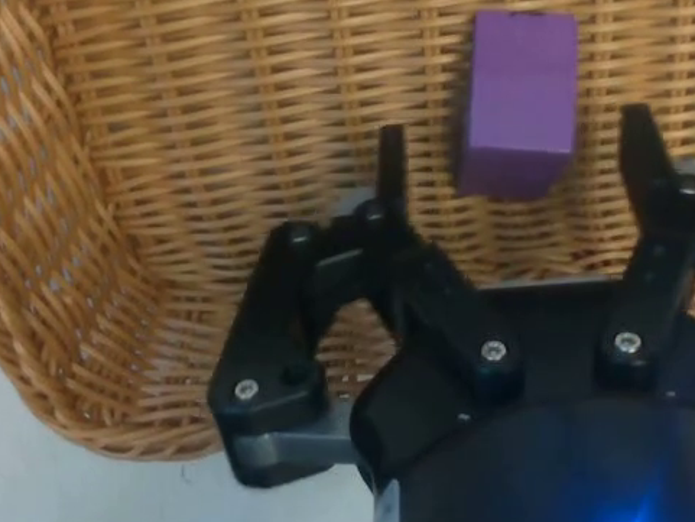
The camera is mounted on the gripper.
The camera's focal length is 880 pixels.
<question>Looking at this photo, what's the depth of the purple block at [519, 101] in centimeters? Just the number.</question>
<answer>25.3</answer>
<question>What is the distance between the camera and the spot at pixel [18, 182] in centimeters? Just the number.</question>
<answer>26.5</answer>
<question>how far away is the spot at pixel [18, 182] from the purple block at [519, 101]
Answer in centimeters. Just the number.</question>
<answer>14.8</answer>
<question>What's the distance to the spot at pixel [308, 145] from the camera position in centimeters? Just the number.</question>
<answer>28.5</answer>
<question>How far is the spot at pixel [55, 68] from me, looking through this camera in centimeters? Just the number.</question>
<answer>27.5</answer>
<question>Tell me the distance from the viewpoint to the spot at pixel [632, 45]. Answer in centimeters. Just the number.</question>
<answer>26.3</answer>
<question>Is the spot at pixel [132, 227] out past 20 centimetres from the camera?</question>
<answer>Yes</answer>
